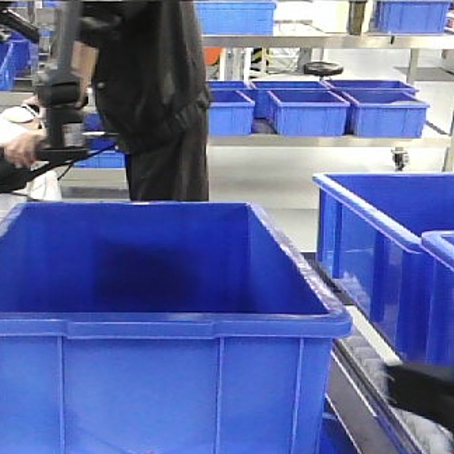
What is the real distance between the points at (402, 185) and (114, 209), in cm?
56.9
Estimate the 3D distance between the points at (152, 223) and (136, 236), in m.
0.031
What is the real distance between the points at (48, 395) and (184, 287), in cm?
46.7
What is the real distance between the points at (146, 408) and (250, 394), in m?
0.091
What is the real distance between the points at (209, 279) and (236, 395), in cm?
44.0
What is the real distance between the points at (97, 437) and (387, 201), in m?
0.846
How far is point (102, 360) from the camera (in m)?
0.590
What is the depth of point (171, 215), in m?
1.002
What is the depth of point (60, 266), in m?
1.026
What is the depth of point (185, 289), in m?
1.035
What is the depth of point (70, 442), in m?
0.611
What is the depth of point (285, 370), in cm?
58.9
